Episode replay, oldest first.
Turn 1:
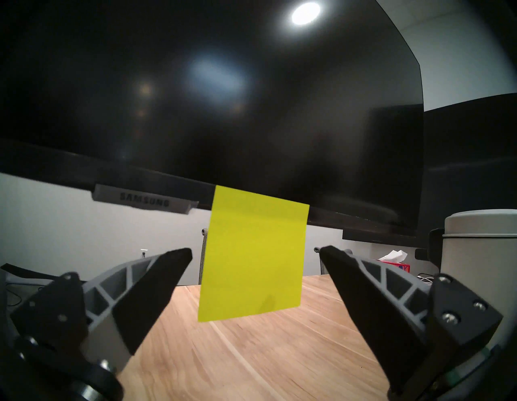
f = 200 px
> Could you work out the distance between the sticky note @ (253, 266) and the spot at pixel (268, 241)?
Looks like 0.7in.
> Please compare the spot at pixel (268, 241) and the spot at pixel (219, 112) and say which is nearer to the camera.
The spot at pixel (219, 112) is the nearer one.
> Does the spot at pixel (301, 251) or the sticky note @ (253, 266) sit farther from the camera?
The spot at pixel (301, 251) is farther.
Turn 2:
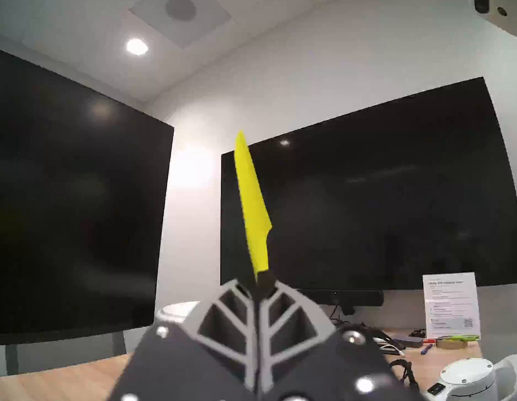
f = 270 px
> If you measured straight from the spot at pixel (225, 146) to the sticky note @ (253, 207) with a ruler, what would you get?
About 81.9in.
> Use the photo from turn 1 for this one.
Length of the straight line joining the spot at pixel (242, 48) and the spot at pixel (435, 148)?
About 62.4in.
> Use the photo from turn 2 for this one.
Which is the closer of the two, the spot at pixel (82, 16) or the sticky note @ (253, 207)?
Closer: the sticky note @ (253, 207)
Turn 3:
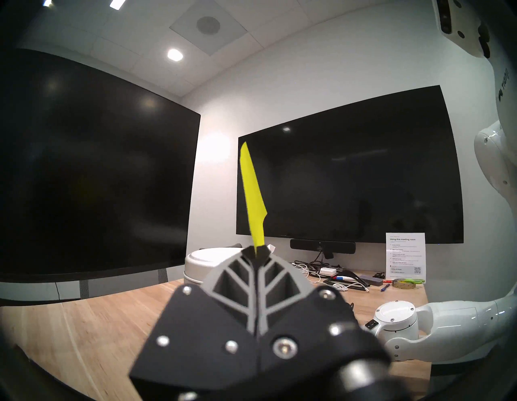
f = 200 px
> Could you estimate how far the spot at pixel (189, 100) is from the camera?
That's 112.3in.
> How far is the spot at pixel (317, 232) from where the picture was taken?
It's about 54.6in away.
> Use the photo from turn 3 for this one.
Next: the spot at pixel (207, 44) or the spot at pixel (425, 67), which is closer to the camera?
The spot at pixel (425, 67), it seems.
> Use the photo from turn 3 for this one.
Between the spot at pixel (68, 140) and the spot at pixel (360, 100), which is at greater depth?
I think the spot at pixel (360, 100).
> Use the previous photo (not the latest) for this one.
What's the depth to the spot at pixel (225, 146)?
I'd say 84.9in.
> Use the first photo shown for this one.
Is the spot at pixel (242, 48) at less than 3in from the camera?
no
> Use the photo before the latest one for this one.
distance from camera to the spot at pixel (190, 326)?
3.3in or so.
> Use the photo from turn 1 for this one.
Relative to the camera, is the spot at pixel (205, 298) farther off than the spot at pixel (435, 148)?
no
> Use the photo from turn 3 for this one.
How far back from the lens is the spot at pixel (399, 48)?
Somewhere near 47.2in.
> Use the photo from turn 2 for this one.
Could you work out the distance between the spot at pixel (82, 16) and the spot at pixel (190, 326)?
About 112.6in apart.
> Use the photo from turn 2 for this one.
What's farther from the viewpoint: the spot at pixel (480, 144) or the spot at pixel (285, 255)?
Farther: the spot at pixel (285, 255)
